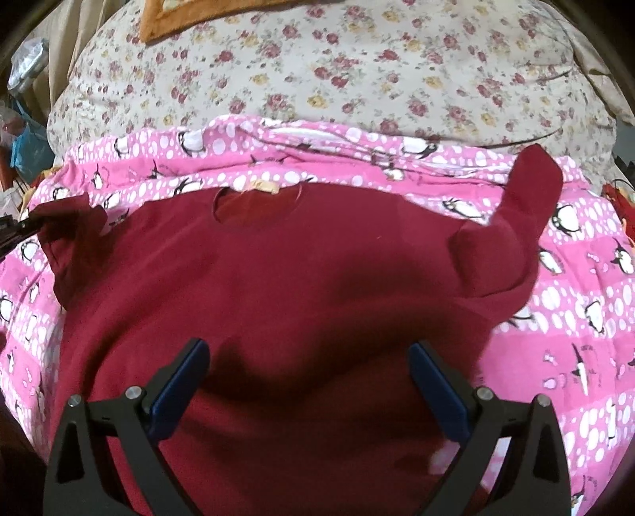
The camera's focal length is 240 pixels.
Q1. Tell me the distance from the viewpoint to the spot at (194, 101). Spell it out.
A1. Thirty centimetres

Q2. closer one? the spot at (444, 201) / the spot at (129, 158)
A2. The spot at (444, 201)

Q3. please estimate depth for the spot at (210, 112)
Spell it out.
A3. Thirty centimetres

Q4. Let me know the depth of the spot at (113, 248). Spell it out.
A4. Twenty-two centimetres

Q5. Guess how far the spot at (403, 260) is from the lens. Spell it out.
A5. Nineteen centimetres

